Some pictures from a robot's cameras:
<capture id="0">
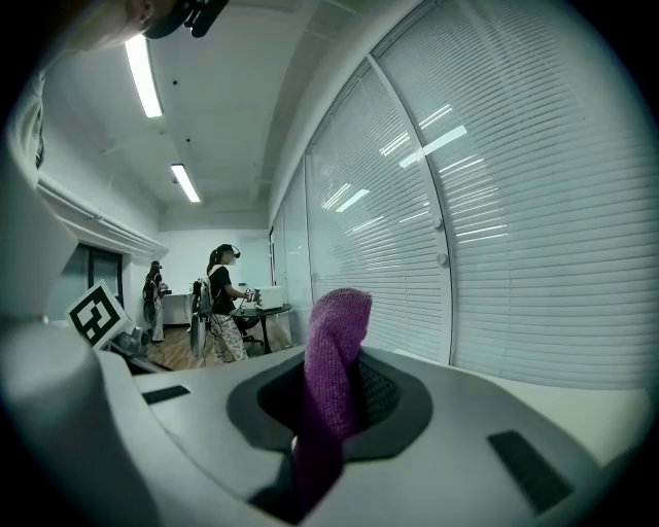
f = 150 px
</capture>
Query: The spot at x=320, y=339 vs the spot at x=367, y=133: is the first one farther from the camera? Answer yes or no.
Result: No
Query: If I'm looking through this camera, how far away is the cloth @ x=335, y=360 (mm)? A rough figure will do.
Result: 71 millimetres
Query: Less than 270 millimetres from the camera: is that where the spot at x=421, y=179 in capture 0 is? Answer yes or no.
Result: No
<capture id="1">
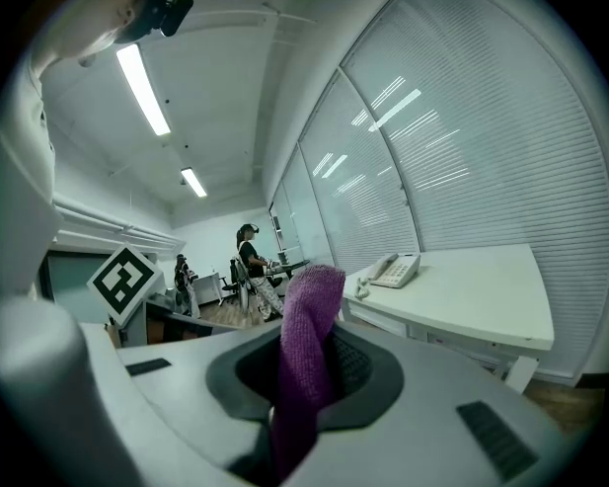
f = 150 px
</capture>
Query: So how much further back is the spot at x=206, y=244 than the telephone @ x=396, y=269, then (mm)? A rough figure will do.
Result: 3609 millimetres
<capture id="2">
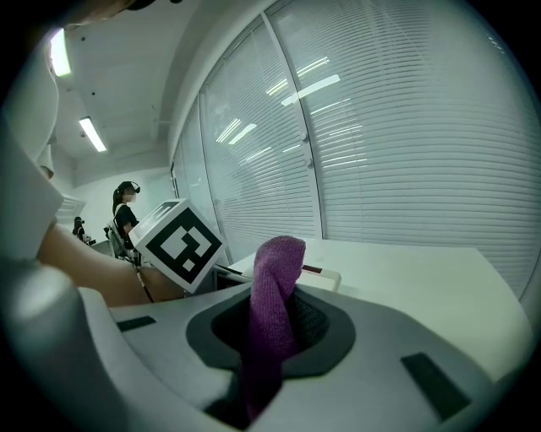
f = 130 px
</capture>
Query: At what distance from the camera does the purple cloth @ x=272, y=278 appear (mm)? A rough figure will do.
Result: 77 millimetres
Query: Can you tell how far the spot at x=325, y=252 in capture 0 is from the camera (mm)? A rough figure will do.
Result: 1124 millimetres
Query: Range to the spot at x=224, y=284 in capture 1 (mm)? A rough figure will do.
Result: 4018 millimetres
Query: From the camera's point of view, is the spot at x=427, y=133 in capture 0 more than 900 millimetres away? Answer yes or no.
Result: No
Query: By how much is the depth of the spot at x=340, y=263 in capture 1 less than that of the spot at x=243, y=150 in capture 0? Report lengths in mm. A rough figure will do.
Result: 608 millimetres
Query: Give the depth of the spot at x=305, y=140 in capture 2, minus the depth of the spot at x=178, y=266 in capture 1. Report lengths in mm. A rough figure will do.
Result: -2515 millimetres
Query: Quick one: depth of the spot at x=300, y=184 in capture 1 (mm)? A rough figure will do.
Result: 2185 millimetres
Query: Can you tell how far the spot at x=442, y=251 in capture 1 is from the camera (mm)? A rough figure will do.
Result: 646 millimetres
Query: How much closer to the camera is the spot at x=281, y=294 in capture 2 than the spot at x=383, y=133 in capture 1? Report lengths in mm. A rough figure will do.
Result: 728 millimetres
